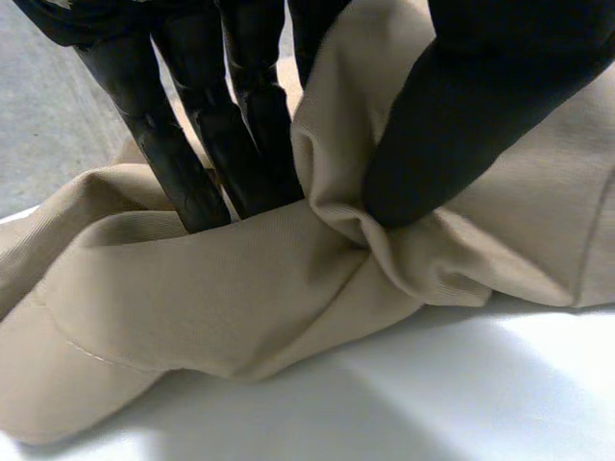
does the spot at pixel 299,376 sit further than 10 cm away from the lens
Yes or no?
Yes
Find the depth of the spot at pixel 369,399. I need it in centimetres.
23.1 cm
From the camera, how far is the spot at pixel 17,21 (centimetres)?
48.0 cm
How far does the spot at pixel 399,428 sit from the spot at pixel 299,376 (centimetres)?
6.8 cm
